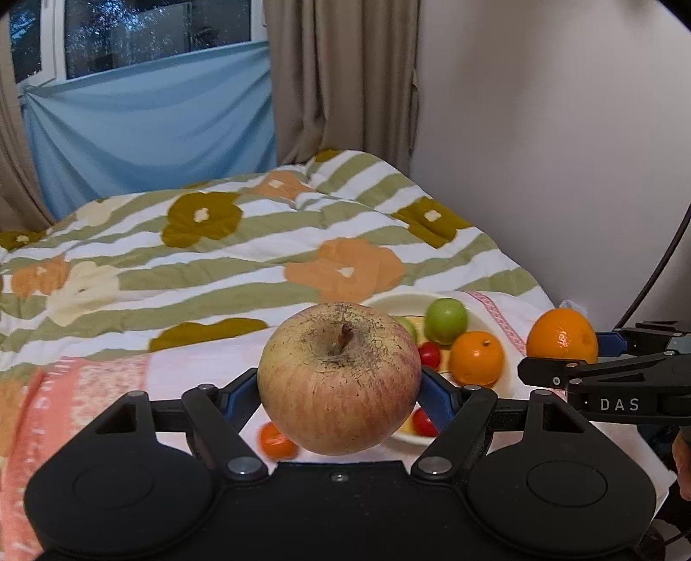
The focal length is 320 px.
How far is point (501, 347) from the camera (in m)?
0.303
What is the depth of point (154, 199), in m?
0.900
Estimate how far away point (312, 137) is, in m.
1.108
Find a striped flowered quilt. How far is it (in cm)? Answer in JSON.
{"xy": [212, 260], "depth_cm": 75.0}
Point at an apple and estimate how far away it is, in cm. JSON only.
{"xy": [339, 374], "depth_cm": 11.1}
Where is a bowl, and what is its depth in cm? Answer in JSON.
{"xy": [413, 302], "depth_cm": 38.7}
